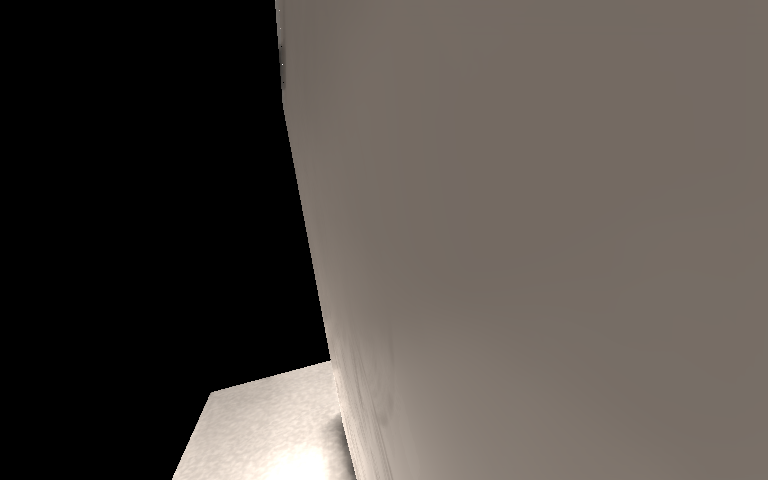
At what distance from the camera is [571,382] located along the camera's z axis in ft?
0.464

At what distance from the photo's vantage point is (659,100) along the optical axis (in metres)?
0.090

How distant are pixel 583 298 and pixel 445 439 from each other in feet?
0.806

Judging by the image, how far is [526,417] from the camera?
7.03 inches

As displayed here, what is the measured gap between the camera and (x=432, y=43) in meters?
0.201

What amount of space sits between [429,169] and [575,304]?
135 millimetres

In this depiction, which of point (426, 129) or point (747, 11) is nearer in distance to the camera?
point (747, 11)

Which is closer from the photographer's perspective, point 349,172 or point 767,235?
point 767,235

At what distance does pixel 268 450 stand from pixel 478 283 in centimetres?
330.0

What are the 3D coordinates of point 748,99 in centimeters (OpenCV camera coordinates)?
(7.5, -2.9, 7.3)

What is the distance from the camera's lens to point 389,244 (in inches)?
14.88

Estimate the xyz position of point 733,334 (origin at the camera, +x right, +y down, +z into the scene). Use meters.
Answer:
(0.083, 0.022, 0.084)

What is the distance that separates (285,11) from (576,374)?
1.213 m

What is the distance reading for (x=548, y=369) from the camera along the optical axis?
0.154m

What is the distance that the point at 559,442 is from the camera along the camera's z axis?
0.156m

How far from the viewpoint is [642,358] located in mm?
108

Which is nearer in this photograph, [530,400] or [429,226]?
[530,400]

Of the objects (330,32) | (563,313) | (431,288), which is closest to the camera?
(563,313)

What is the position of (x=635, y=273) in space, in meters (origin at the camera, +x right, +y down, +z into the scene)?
(0.075, 0.010, 0.105)

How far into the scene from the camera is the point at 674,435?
10.3 cm

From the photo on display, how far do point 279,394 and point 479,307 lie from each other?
4.040 meters

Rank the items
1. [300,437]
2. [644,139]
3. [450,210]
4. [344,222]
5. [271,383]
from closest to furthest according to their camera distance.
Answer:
[644,139] < [450,210] < [344,222] < [300,437] < [271,383]

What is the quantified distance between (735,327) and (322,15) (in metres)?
0.564
